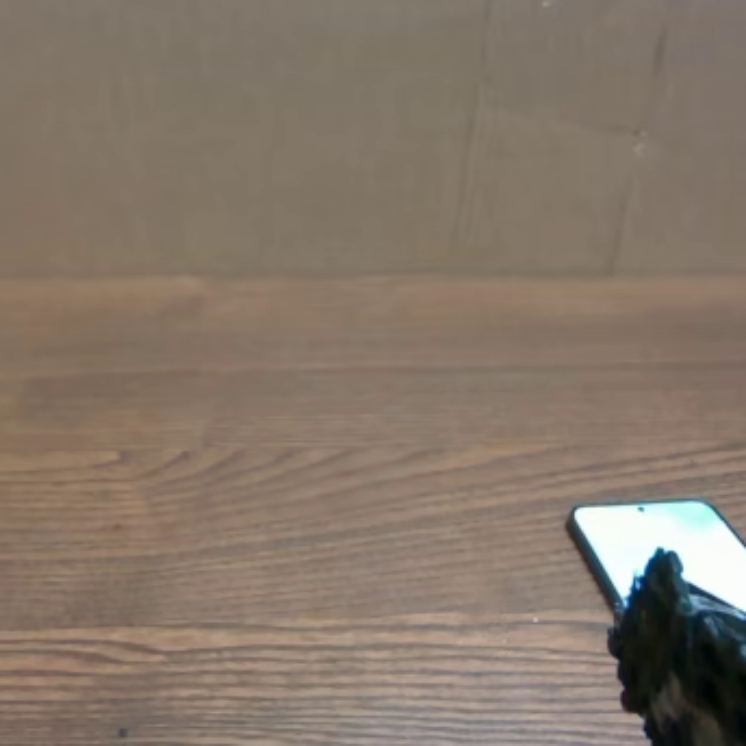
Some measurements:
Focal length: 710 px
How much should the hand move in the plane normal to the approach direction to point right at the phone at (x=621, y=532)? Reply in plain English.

The gripper should go 0.152 meters right and 0.151 meters down.

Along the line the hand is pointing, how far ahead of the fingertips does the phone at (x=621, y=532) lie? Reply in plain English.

0.194 meters in the pointing direction.

